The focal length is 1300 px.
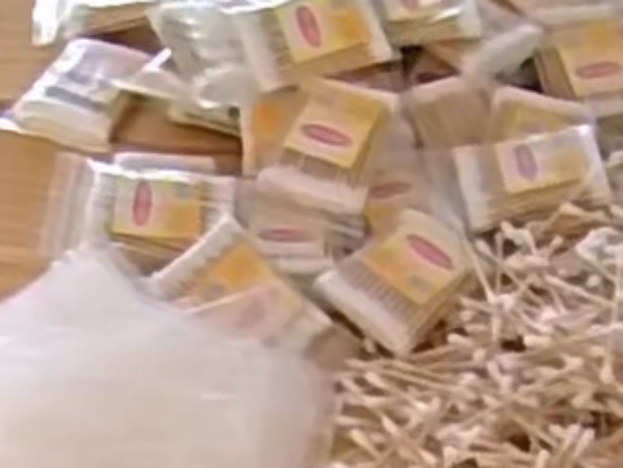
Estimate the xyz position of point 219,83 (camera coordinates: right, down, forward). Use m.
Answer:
(-0.048, -0.078, 0.680)

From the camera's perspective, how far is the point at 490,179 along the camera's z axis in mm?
655

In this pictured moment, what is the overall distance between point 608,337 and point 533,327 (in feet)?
0.111

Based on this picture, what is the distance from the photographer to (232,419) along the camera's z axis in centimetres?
54.0

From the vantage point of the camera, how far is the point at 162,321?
555 mm

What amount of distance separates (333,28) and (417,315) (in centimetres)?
17.0

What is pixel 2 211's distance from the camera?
664 millimetres

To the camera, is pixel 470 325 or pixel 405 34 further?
pixel 405 34

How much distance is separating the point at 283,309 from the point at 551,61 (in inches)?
8.84

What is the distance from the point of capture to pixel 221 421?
1.766 feet

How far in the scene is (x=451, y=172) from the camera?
2.191 ft

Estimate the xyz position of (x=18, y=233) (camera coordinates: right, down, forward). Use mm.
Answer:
(-147, 0, 653)

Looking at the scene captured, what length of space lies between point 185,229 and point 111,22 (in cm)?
18.1

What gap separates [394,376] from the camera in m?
0.591

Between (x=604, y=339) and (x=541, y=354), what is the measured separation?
28mm

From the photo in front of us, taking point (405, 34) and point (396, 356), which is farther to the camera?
point (405, 34)

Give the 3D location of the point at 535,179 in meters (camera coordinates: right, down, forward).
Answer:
(0.111, -0.027, 0.648)

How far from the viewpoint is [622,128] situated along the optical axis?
68.6 cm

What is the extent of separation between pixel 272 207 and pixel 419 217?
2.93 inches

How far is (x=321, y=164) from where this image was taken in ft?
2.156
